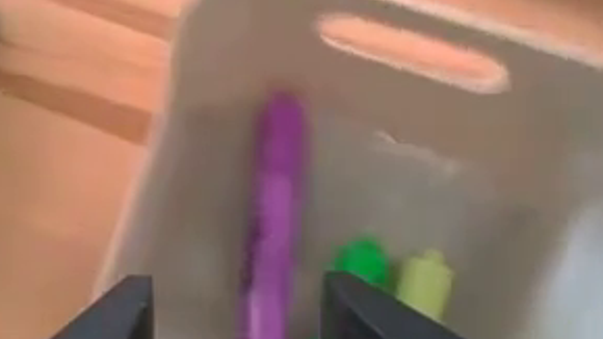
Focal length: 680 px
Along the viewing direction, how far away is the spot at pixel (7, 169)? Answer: Roughly 24.5 centimeters.
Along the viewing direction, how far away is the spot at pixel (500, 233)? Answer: Roughly 25.8 centimeters.
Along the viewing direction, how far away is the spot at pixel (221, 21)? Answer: Roughly 20.5 centimeters.
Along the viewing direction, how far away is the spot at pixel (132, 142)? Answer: Roughly 25.6 centimeters.
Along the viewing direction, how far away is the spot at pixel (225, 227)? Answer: Roughly 25.0 centimeters.
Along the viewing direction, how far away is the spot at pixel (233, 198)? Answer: Roughly 25.3 centimeters.
